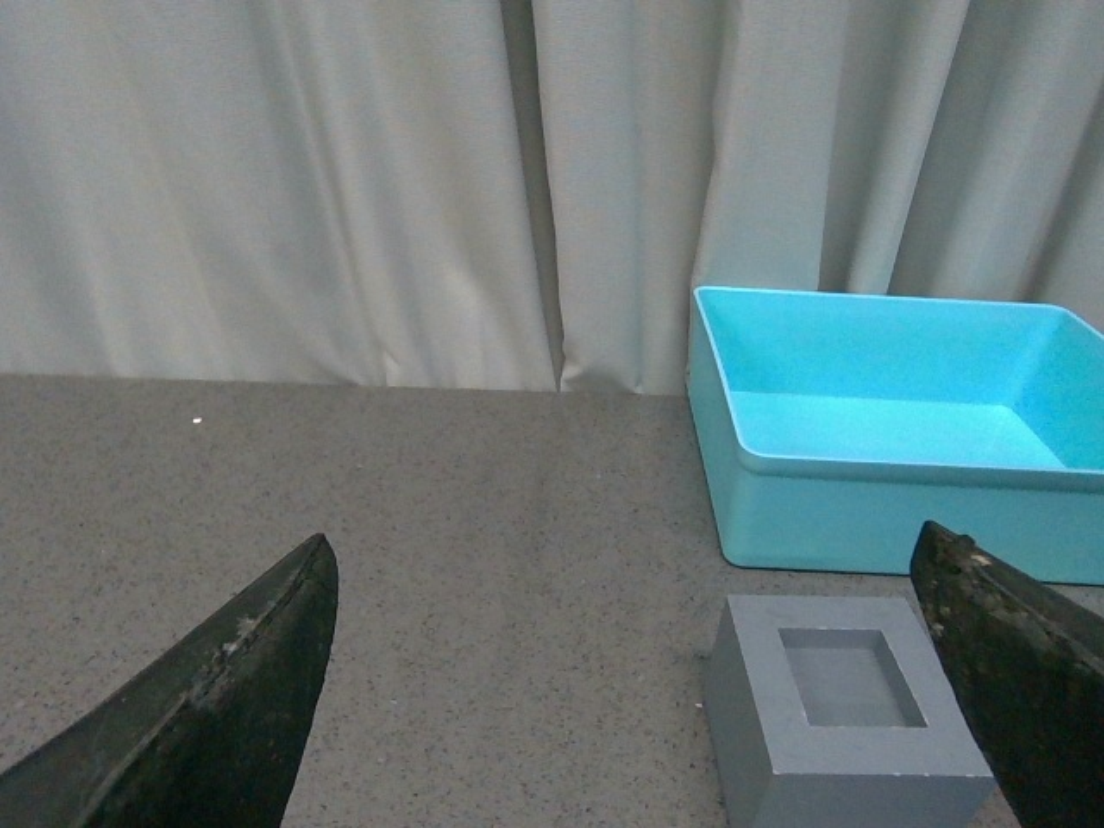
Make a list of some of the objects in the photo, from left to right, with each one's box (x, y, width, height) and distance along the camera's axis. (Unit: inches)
- white curtain: [0, 0, 1104, 393]; 21.5 in
- light blue plastic bin: [688, 288, 416, 297]; 23.8 in
- gray square block: [704, 595, 291, 233]; 12.0 in

